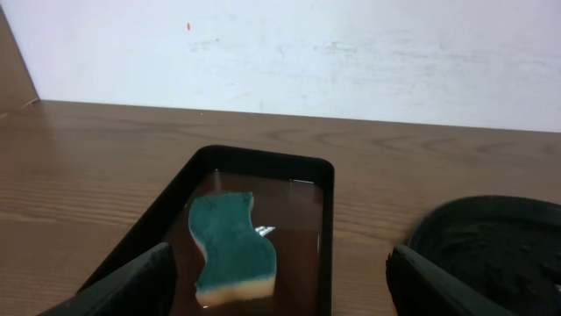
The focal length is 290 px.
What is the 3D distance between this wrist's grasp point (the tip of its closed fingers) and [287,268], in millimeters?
202

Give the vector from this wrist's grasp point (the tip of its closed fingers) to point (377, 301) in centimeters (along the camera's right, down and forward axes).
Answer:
(8.7, 9.7, 16.4)

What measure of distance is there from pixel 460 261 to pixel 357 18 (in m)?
0.420

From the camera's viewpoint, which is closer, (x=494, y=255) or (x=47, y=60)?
(x=494, y=255)

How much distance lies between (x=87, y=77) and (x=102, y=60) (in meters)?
0.059

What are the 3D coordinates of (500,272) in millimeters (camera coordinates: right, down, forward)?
(224, 117, 290)

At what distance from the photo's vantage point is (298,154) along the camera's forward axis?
18.84 inches

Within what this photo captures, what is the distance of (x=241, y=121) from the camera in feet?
1.894

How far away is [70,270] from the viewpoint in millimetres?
268

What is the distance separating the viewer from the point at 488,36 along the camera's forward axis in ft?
1.686

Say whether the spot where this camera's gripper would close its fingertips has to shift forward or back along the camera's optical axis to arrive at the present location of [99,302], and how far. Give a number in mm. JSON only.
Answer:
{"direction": "back", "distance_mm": 37}

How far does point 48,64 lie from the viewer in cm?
58.4

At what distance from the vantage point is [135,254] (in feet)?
0.867

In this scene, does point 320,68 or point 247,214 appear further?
point 320,68

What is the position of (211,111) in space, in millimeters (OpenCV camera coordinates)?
(-153, -100, 609)

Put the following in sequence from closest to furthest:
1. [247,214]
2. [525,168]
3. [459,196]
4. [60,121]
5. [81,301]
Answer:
[81,301]
[247,214]
[459,196]
[525,168]
[60,121]

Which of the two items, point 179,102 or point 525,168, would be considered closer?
point 525,168

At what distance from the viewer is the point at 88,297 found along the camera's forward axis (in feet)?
0.196

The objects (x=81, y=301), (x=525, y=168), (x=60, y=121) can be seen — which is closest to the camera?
(x=81, y=301)

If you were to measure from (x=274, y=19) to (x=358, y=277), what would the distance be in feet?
1.473

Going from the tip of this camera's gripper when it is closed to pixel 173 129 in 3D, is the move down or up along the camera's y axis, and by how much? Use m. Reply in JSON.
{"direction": "up", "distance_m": 0.088}

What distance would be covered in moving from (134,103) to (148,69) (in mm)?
88

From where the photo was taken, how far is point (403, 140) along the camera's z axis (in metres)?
0.544

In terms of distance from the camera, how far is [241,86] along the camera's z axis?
0.586m

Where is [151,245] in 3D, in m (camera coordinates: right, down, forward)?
(-0.134, 0.088, 0.288)

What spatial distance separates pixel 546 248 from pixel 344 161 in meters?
0.265
